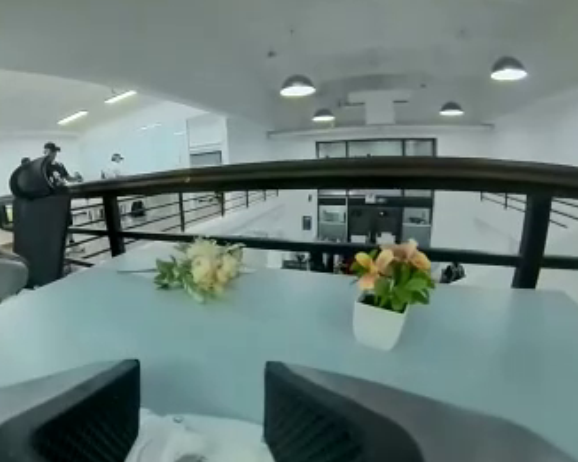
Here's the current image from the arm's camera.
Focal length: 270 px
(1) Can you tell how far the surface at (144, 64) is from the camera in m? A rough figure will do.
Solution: 2.7 meters
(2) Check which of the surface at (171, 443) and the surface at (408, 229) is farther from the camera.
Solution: the surface at (408, 229)
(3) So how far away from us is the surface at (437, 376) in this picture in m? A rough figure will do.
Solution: 0.3 meters
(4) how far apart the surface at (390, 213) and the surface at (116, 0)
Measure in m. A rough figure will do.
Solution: 7.0 meters
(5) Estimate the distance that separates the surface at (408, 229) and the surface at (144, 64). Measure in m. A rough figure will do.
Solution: 6.8 meters
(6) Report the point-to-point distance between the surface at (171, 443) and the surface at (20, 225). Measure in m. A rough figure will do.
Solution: 1.3 meters
